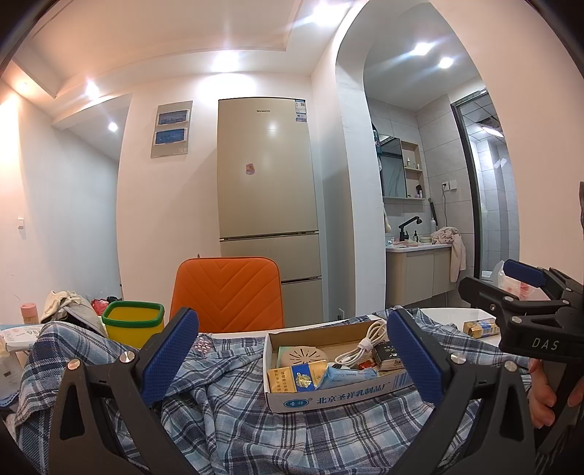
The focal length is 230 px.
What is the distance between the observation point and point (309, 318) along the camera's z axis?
3.926ft

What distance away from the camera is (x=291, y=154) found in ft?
3.820

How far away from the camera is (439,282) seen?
4.964 ft

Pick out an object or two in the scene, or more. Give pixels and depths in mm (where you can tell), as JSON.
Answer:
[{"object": "rumpled blue plaid shirt", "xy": [256, 431], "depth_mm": 195}, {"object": "yellow packet", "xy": [296, 378], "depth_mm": 269}, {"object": "tall gold refrigerator", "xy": [268, 205], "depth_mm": 1141}, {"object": "small gold can", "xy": [482, 327]}]

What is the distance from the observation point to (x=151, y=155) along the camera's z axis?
56.39 inches

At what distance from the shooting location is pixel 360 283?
1349 mm

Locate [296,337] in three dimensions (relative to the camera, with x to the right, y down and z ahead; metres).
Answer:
(0.012, 0.182, 0.412)

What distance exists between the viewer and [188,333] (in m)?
0.097

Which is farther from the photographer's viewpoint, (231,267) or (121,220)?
(121,220)

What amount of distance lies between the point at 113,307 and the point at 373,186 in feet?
4.775

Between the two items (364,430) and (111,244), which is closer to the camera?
(364,430)

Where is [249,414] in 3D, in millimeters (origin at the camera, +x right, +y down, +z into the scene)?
(-55, 226, 231)

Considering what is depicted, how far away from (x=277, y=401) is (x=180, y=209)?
1565 mm

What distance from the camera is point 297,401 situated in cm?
23.1

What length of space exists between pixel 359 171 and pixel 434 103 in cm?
152.4

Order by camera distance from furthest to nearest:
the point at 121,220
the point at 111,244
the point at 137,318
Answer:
1. the point at 111,244
2. the point at 121,220
3. the point at 137,318

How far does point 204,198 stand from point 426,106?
2441mm

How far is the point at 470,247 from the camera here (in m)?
1.543
